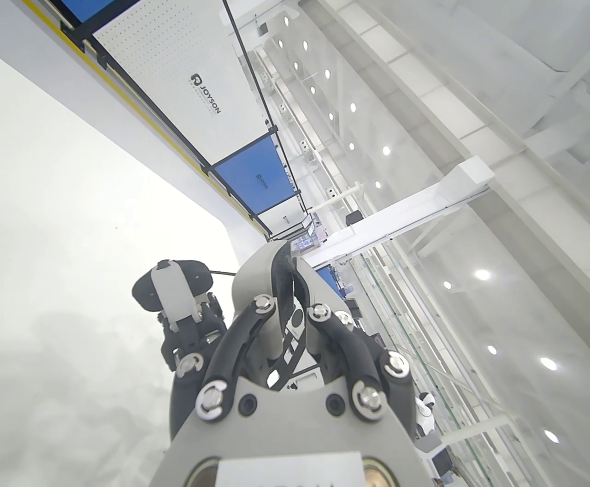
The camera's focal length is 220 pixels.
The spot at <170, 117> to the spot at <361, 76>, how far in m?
4.01m
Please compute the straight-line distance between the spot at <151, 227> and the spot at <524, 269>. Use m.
4.18m
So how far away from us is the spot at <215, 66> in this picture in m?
1.81m
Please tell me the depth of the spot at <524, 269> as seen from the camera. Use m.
2.76m
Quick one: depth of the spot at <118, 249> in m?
0.32m
